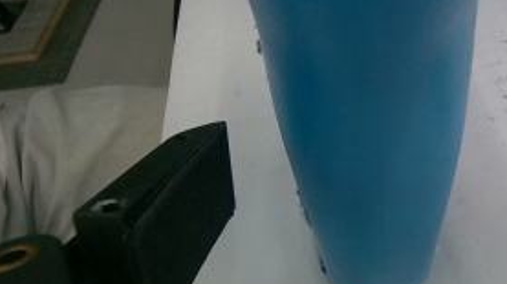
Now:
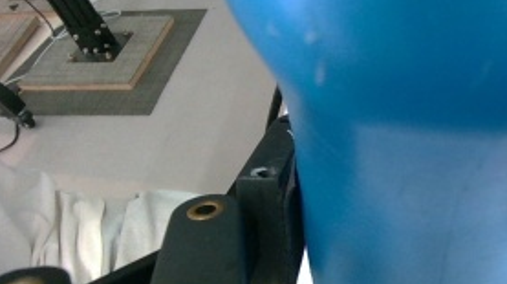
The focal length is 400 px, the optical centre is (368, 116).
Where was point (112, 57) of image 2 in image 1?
[6, 28]
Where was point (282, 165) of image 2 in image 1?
on the gripper
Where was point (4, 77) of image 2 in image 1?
out of view
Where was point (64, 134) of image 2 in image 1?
out of view
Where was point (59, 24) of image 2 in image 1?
out of view
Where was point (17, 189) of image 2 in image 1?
out of view
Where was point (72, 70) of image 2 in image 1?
out of view
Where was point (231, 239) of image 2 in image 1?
on the gripper
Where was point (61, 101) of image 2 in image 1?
out of view
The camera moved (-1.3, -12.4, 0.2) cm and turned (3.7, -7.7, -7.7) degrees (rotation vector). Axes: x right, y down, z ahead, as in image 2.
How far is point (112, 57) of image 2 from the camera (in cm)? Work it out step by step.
Match in image 1: (6, 28)
Lens distortion: small
Without the rotation = (6, 28) rotated by (-3.7, 7.7, 7.7) degrees = (109, 23)
Parallax in y = 23 − 57 = -34 px
Pixels from centre = 23 − 116 = -93 px
Depth = (focal length × move down − pixels from centre × move ahead) / parallax = (400 × (-12.4) − (-93) × 0.2) / (-34) = (-4960 − (-18.6)) / (-34) = -4941.4 / (-34) = 145.3 cm
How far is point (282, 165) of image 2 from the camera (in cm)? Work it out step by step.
Match in image 1: it moves with the camera, so can't triangulate
Depth by eye ≈ 8.0 cm
